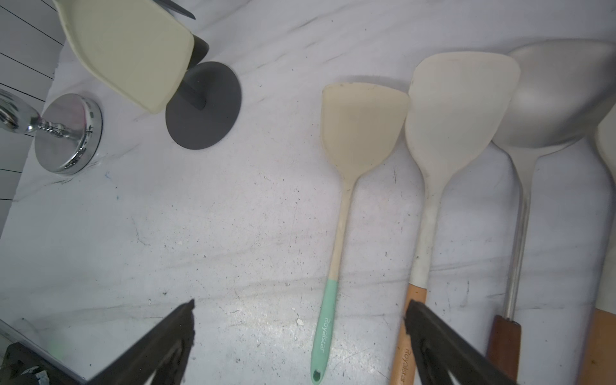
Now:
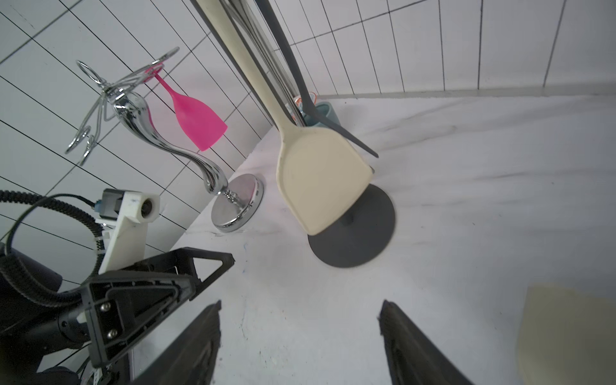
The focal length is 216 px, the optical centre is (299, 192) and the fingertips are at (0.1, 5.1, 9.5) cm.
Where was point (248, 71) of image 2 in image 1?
out of view
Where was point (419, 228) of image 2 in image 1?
[259, 88]
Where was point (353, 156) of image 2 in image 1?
[161, 15]
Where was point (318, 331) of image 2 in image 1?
[206, 202]
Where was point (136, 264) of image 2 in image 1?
out of view
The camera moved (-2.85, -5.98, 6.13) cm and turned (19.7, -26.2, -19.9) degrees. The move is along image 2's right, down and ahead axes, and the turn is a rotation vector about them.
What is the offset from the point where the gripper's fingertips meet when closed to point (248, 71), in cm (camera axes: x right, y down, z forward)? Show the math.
Match in image 1: out of view, so can't triangulate
Depth ≈ 16.4 cm
Right of the camera ≈ -3.8 cm
Down from the camera ≈ -8.6 cm
From the fingertips = (right, down, depth) − fingertips = (-3.8, -8.6, 16.4) − (0.1, 5.1, 9.5) = (-3.9, -13.7, 6.9) cm
Between the fingers? no
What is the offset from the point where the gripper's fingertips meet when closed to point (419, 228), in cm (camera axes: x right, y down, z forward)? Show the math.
Match in image 1: (259, 88)
Lens distortion: small, but non-square pixels can throw off triangulation
Depth ≈ 27.6 cm
Right of the camera ≈ 15.5 cm
Down from the camera ≈ 4.4 cm
From the fingertips = (right, down, depth) − fingertips = (15.5, 4.4, 27.6) − (0.1, 5.1, 9.5) = (15.4, -0.7, 18.1) cm
Between the fingers? no
